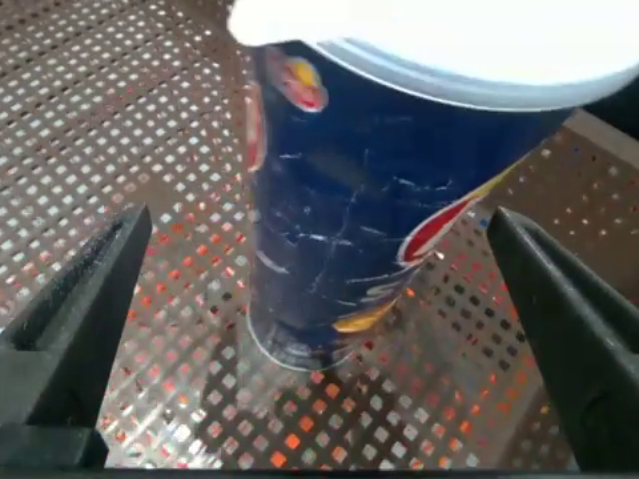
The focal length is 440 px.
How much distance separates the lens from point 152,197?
0.269 meters

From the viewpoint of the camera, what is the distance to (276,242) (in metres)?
0.117

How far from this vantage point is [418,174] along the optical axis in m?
0.075

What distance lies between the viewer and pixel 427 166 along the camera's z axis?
7.3 cm

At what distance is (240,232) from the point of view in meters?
0.264

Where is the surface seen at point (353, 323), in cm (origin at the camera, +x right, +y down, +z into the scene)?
(1.2, 3.0, 15.5)

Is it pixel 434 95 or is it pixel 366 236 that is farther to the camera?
pixel 366 236

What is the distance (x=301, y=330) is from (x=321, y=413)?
0.079 meters

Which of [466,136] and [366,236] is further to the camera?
[366,236]

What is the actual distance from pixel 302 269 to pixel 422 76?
6.8 cm

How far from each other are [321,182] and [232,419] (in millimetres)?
172

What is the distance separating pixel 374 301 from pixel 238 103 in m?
0.223

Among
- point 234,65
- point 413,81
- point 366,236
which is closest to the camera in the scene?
point 413,81

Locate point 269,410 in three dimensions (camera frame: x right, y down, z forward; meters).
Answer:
(-0.026, 0.088, 0.221)

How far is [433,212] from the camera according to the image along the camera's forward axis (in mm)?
86

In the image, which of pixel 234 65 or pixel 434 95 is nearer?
pixel 434 95

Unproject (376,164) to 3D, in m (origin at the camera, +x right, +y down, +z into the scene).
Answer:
(0.009, -0.013, 0.075)

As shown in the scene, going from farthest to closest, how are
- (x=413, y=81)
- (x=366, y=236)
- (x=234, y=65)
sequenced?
(x=234, y=65)
(x=366, y=236)
(x=413, y=81)

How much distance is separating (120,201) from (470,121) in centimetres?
24.9

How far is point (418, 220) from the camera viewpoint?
3.46 inches

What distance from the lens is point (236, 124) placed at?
30.1 centimetres

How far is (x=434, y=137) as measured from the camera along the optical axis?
0.219 ft
